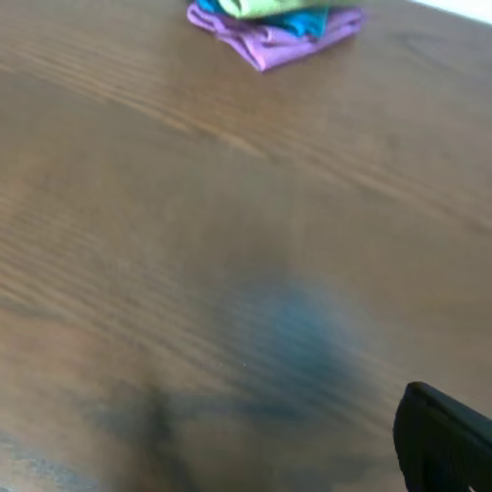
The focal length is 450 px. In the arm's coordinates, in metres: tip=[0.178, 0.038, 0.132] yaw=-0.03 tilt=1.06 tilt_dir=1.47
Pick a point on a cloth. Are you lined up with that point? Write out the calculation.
Cloth: pixel (269, 47)
Going straight down, the gripper lands at: (146, 484)
Error right in the picture ~ 0.088 m
Error up in the picture ~ 0.356 m
Picture right, in the arm's axes = (cos(yaw), sin(yaw)) = (cos(-0.03), sin(-0.03)) = (1.000, -0.030)
Picture up, in the arm's axes = (-sin(yaw), cos(yaw)) = (0.030, 1.000)
Move = error right * picture right + error up * picture up = 0.088 * (1.000, -0.030) + 0.356 * (0.030, 1.000) = (0.099, 0.353) m
New position = tip + move = (0.178, 0.038) + (0.099, 0.353) = (0.277, 0.391) m
Length of the move = sqrt(0.099**2 + 0.353**2) = 0.367 m
Lined up (within 0.02 m)? 0.367 >= 0.02, so no
